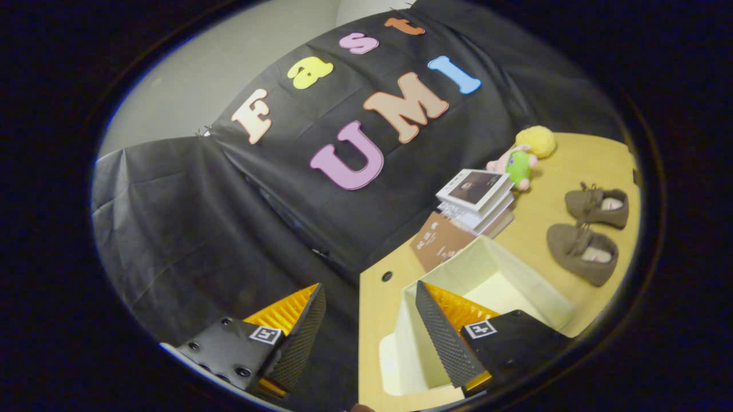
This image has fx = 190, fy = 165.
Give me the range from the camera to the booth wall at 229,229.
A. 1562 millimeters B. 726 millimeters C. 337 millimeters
B
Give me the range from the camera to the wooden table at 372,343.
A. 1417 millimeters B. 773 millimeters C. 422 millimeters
C
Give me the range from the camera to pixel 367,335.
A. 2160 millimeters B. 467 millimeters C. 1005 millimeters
B
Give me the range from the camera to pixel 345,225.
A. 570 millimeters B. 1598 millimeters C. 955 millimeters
C
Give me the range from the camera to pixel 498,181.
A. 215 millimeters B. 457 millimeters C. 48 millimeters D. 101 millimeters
B
